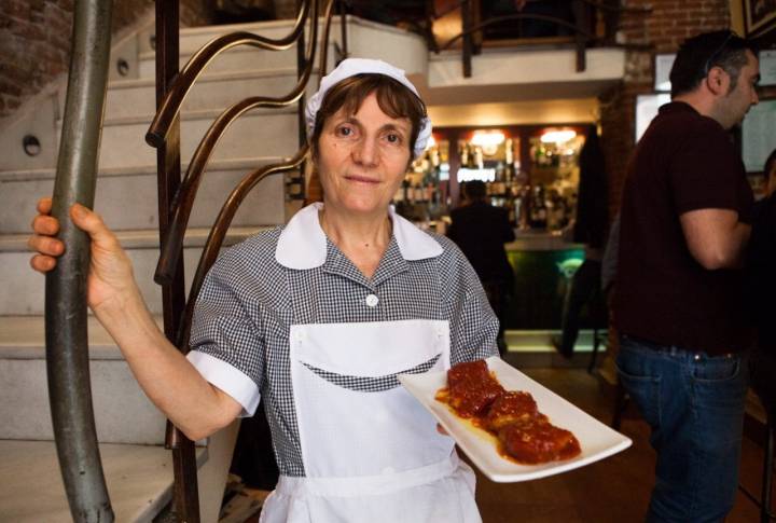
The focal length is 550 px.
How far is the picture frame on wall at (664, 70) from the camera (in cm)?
427.7
